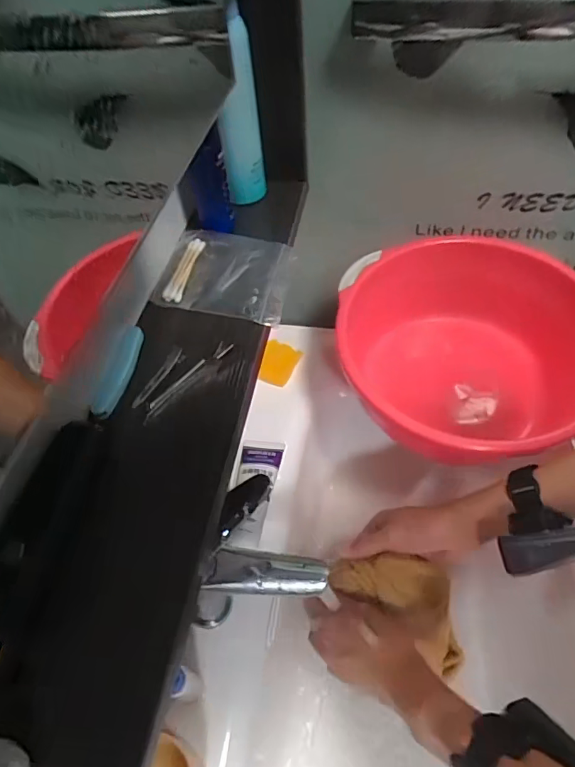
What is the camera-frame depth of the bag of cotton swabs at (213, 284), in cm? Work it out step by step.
Opposite edges: (166, 265), (287, 288)
Actual size parallel to the image plane ≈ 10.5 cm
Apparent size = √((287 - 166)² + (288 - 265)²) = 123 px
Focal length ≈ 470 px
Depth = focal length × actual size / apparent size = 470 × 10.5 / 123 = 40.1 cm
